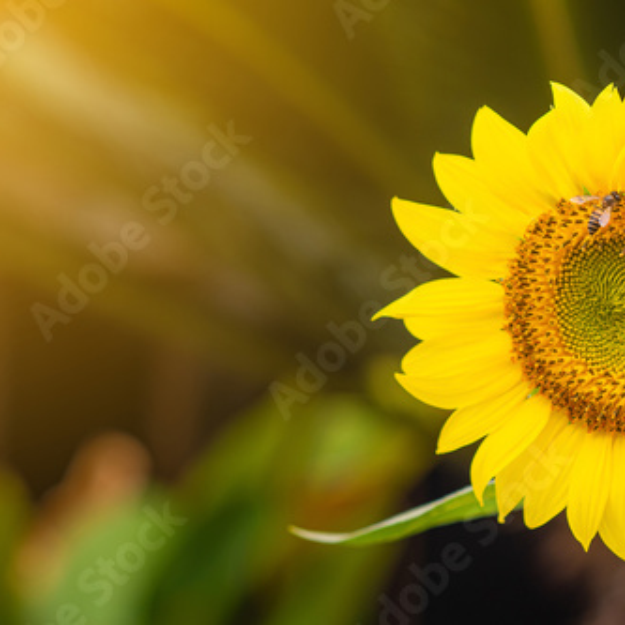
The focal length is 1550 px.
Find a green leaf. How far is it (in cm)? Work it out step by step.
Position in the image: (413, 520)
Endpoints: (297, 535), (494, 500)
Span in pixels = sqrt((494 - 297)^2 + (535 - 500)^2) = 200 px
Real span ≈ 6.0 cm
Distance = focal length * real span / span in pixels = 1550 * 6.0 / 200 = 46.5 cm
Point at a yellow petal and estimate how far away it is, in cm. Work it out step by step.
Position in the image: (618, 500)
Endpoints: (616, 554), (620, 436)
Span in pixels = sqrt((620 - 616)^2 + (554 - 436)^2) = 118 px
Real span ≈ 3.3 cm
Distance = focal length * real span / span in pixels = 1550 * 3.3 / 118 = 43.3 cm
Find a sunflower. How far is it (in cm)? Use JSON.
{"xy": [618, 306], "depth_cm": 46.0}
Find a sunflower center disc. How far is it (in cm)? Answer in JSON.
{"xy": [616, 312], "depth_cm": 46.1}
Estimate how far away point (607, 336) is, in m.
0.466
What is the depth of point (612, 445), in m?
0.443
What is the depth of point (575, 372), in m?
0.460
